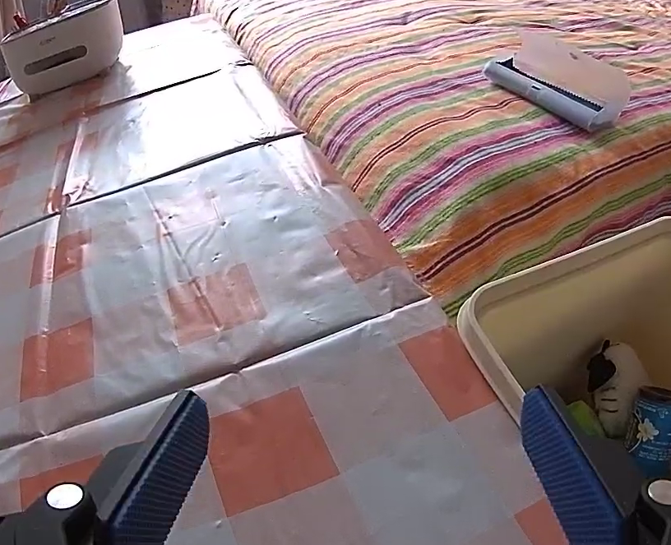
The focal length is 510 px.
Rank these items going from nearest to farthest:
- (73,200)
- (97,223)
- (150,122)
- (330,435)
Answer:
(330,435)
(97,223)
(73,200)
(150,122)

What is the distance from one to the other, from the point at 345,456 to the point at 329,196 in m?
0.211

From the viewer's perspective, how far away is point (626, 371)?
13.04 inches

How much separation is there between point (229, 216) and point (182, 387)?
0.155m

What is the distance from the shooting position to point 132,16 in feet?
6.022

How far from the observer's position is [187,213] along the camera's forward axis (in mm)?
388

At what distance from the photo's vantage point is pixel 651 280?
1.067ft

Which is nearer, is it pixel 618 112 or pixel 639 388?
pixel 639 388

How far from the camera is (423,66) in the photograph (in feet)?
1.800

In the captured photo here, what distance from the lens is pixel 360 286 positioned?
30.7cm

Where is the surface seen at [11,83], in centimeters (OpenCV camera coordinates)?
(-64.3, -36.4, 79.5)

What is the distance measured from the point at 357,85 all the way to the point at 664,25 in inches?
26.24

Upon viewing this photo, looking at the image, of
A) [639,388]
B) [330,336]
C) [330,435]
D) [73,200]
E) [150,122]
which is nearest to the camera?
[330,435]

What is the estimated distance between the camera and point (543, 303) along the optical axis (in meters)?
0.295

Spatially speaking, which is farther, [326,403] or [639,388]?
[639,388]

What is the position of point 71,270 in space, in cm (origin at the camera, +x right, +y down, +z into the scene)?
(-20.4, -0.1, 35.2)

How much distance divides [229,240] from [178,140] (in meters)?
0.193

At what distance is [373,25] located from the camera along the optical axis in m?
0.704

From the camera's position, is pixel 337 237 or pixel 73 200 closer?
pixel 337 237

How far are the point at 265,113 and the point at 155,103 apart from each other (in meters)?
0.172

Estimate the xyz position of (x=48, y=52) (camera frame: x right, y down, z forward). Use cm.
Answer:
(-45.1, -33.5, 63.7)

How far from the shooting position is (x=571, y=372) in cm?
35.9

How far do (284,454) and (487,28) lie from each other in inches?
25.56
